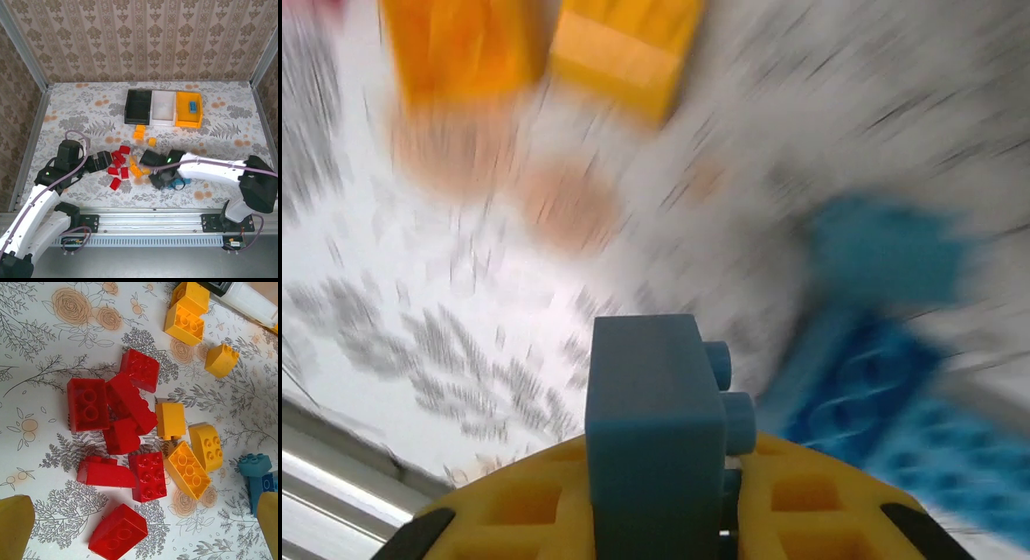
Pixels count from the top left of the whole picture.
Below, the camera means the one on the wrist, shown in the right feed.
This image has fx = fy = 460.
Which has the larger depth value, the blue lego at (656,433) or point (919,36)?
Point (919,36)
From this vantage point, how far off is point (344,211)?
14 centimetres
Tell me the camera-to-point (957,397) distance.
15 centimetres
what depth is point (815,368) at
13 centimetres
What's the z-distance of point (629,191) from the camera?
14 centimetres
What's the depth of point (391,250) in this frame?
15 centimetres
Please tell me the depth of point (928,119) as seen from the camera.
13 centimetres
